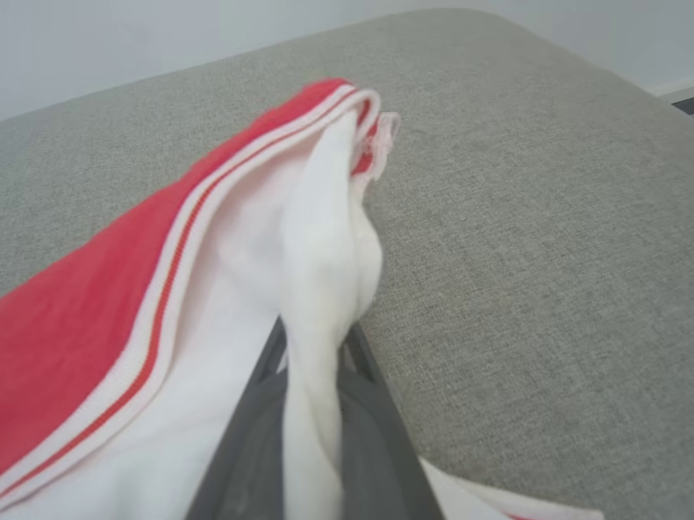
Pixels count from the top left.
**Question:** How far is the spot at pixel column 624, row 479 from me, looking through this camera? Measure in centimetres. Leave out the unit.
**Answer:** 11

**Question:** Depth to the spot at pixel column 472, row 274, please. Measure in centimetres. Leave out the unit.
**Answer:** 16

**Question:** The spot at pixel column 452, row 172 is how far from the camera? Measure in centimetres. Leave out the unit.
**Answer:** 20

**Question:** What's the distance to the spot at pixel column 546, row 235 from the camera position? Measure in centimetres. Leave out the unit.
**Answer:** 17

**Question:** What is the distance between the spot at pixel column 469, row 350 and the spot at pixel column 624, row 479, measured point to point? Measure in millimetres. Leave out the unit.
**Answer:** 53

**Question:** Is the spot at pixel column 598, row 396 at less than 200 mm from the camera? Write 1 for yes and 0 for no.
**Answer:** 1

